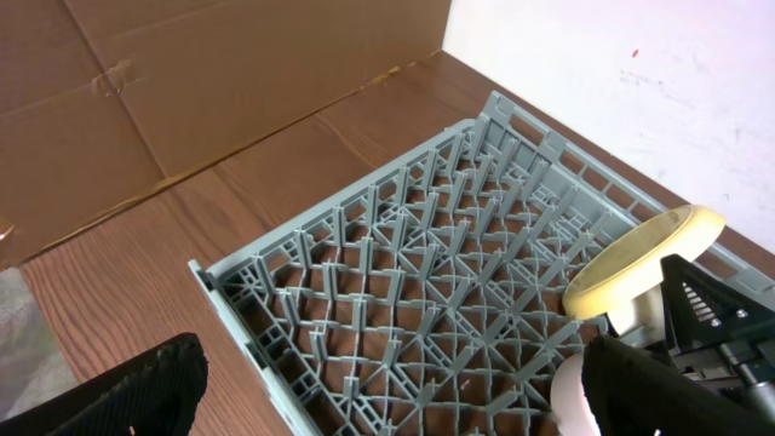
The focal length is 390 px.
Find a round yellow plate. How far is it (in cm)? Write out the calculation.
Position in the image: (623, 273)
Edges: (566, 309), (712, 212)
Span in pixels = sqrt((712 - 566)^2 + (309 - 212)^2) = 175 px
Actual span ≈ 17.3 cm
Depth = focal length * actual span / span in pixels = 390 * 17.3 / 175 = 38.6 cm
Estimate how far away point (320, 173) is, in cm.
62.5
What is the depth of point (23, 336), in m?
0.448
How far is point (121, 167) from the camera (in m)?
0.515
